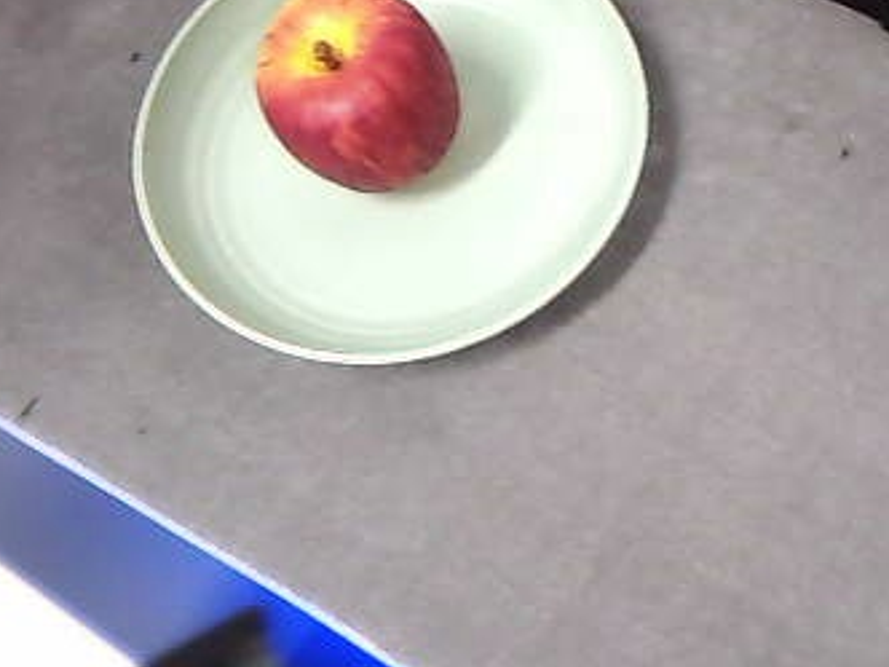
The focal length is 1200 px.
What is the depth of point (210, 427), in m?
0.456
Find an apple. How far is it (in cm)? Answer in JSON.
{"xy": [352, 70], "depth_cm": 42.5}
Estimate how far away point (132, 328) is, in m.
0.471
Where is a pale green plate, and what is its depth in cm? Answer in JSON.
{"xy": [317, 266], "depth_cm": 47.3}
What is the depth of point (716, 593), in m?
0.424
